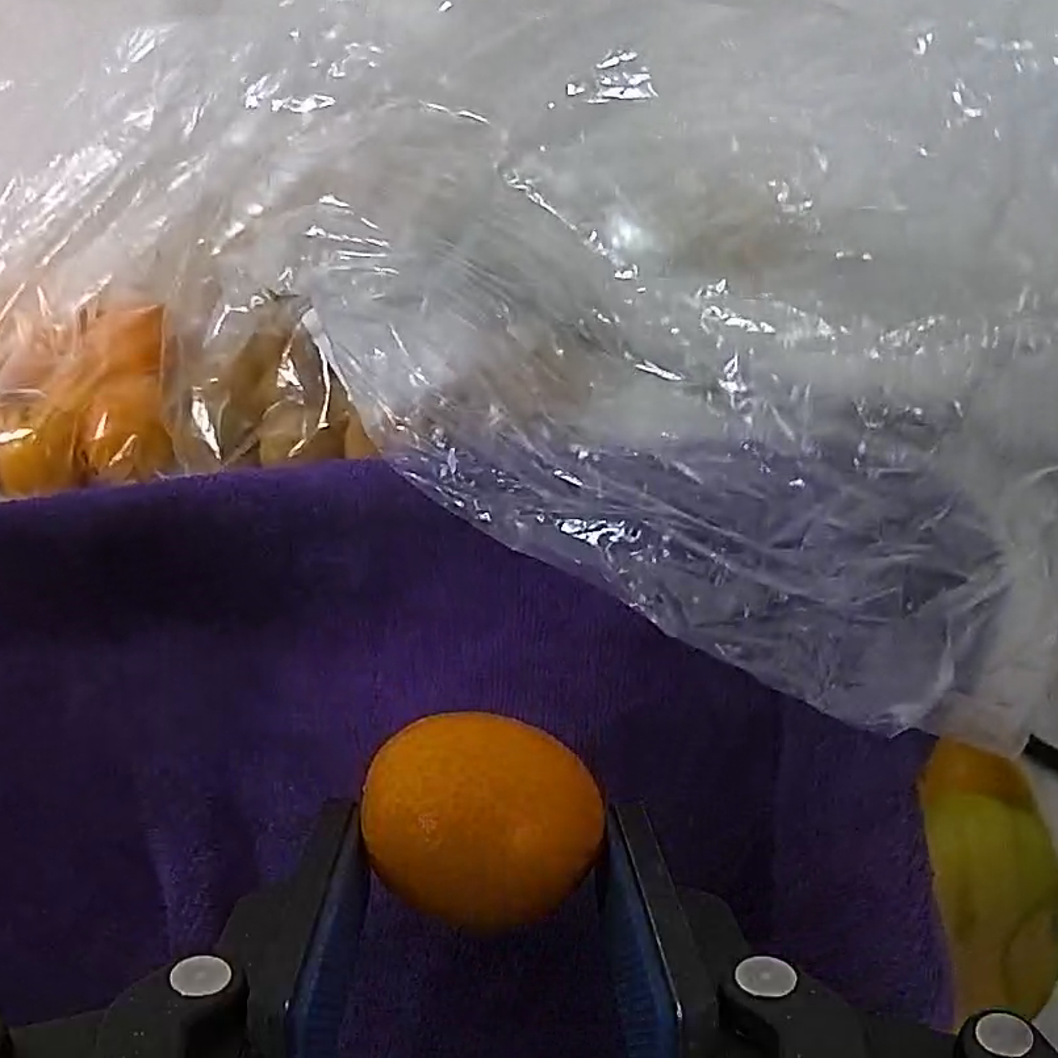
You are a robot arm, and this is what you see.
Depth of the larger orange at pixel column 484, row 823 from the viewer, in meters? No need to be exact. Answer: About 0.10 m.
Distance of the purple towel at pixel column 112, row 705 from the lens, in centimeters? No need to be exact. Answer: Its depth is about 17 cm.
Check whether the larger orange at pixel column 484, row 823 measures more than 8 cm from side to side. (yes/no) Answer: No
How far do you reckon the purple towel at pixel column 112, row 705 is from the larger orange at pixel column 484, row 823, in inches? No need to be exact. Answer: ~4 in
